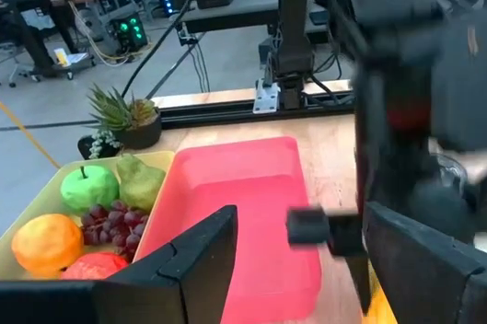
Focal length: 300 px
**Question:** depth from camera for the pink bin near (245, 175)
1: 79.6 cm
2: 27.1 cm
3: 136.5 cm
4: 46.4 cm
**Answer:** 4: 46.4 cm

**Question:** Work out how the tool tip must move in its own frame to touch the fruit near (46, 242).
1: 27.7 cm to the left / 15.4 cm down / 19.8 cm forward
2: 27.7 cm to the right / 15.4 cm up / 19.8 cm forward
3: 27.7 cm to the right / 15.4 cm down / 19.8 cm forward
4: 27.7 cm to the left / 15.4 cm up / 19.8 cm forward
**Answer:** 1: 27.7 cm to the left / 15.4 cm down / 19.8 cm forward

**Question:** How far in front of the end effector tip, along its axis, is the green apple?
1: 46.2 cm
2: 28.5 cm
**Answer:** 2: 28.5 cm

**Question:** What's the fingertip-to-target distance if the target is the green pear near (141, 177)?
1: 266.0 cm
2: 71.0 cm
3: 137.4 cm
4: 36.7 cm
**Answer:** 4: 36.7 cm

